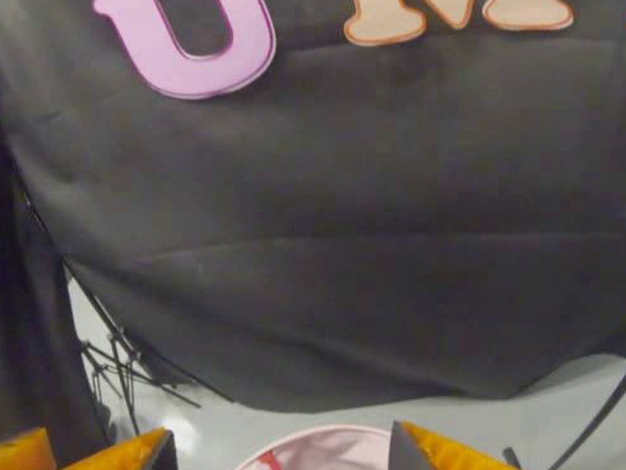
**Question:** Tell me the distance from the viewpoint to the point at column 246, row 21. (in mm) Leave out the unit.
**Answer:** 526

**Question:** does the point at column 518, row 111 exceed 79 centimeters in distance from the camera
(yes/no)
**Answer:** no

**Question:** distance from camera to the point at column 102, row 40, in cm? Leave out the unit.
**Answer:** 56.0

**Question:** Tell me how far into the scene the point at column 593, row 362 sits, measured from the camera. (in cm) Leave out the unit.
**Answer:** 100.9

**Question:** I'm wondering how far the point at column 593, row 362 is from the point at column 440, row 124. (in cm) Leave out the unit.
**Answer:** 103.8

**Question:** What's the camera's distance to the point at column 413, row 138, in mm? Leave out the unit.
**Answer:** 588

